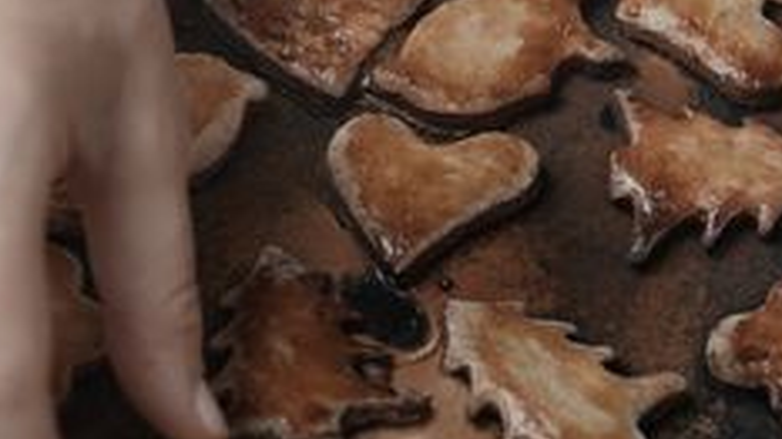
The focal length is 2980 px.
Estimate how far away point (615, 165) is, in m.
0.64
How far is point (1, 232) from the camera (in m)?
0.50
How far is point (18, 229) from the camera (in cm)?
50.2
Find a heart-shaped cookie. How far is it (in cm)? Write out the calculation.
Pixel: (317, 15)
Edge pixels: (216, 15), (421, 5)
Size in pixels = sqrt((421 - 216)^2 + (15 - 5)^2) = 205 px
Actual size: about 4.5 cm
Distance = focal length * actual size / size in pixels = 2980 * 4.5 / 205 = 65.4 cm
